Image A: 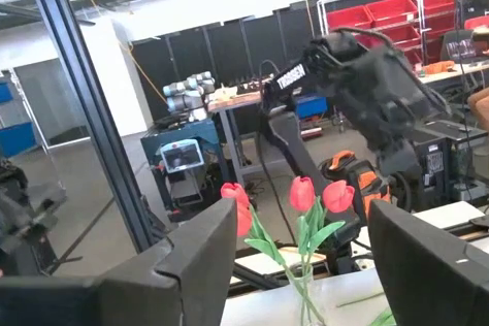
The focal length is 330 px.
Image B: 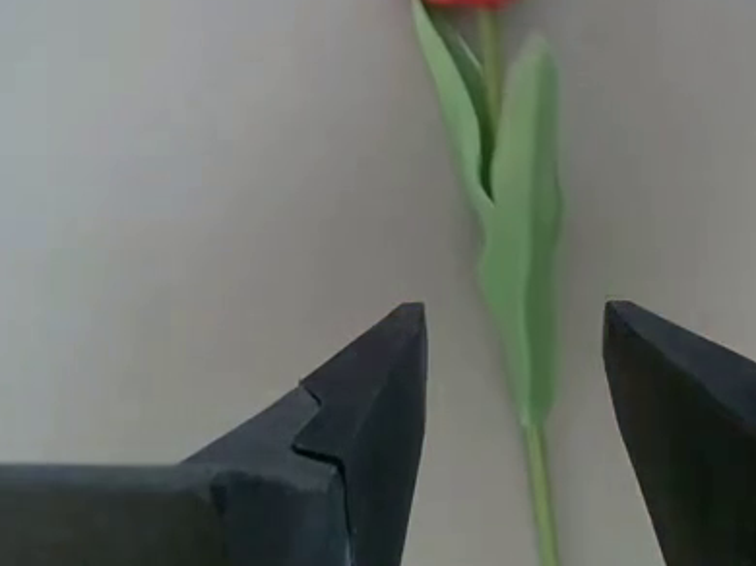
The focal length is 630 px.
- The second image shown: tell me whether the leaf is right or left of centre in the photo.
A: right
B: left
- A
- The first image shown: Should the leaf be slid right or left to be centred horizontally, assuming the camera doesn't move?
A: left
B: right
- A
